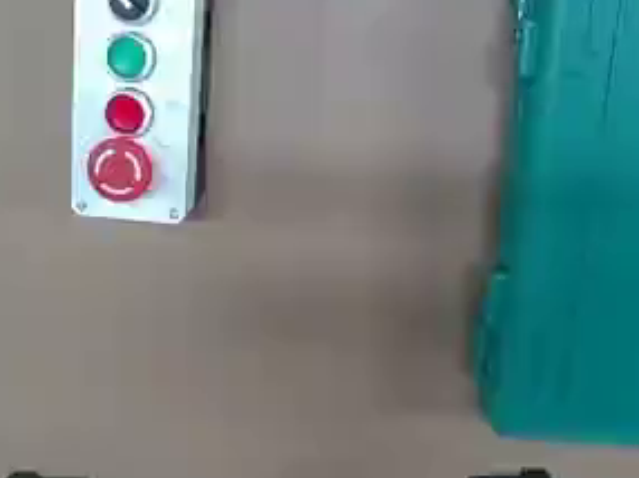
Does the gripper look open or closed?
It looks open, with dark tips showing far apart at the bottom edge of the picture.
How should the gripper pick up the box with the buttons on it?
Grip it by its sides and keep clear of the buttons so none get pressed by accident.
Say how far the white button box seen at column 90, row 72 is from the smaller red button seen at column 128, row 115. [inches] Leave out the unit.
1.4
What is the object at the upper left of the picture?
A control box with push buttons
